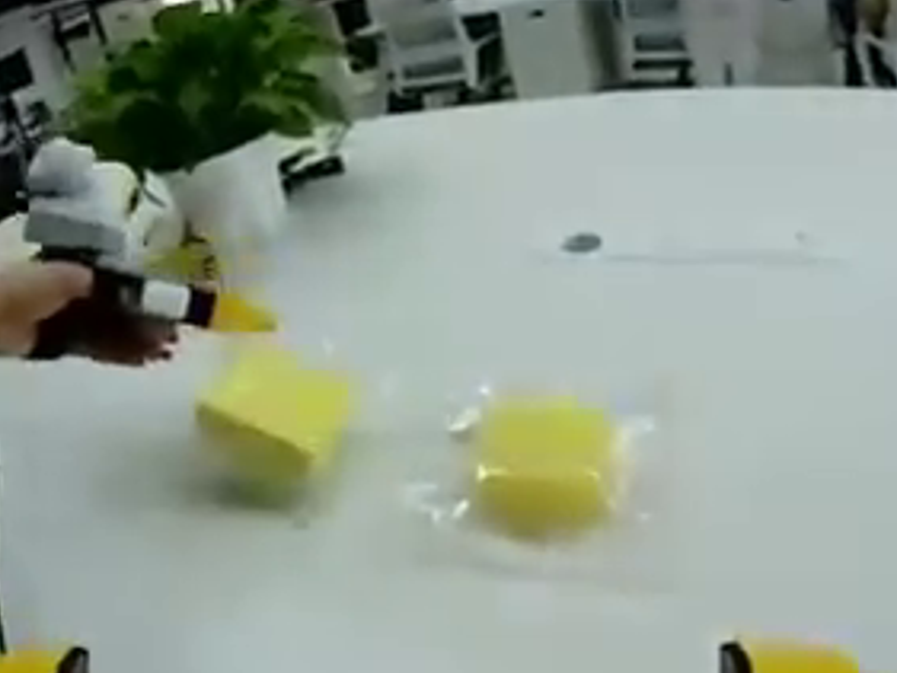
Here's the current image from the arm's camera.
(1) A list of the two items meant to run from right to left was accidentally written left to right. Which item heads that mistaken list, the yellow silicone block at column 544, row 448 or the potted plant?
Solution: the potted plant
(2) Tap the potted plant on its side nearest the yellow silicone block at column 544, row 448. Does it scoot right or left as the camera sees it?
Solution: left
(3) Would the yellow silicone block at column 544, row 448 need a longer hook than the potted plant to pull it in to the camera?
Solution: no
(4) If the potted plant and the yellow silicone block at column 544, row 448 were lined up directly in front of the lens without changing how far each is from it, which would stay fully visible, the yellow silicone block at column 544, row 448 or the potted plant?
Solution: the yellow silicone block
(5) If each object's y is its pixel distance from the top edge of the image, which is farther from zero, the yellow silicone block at column 544, row 448 or the potted plant?
Solution: the yellow silicone block
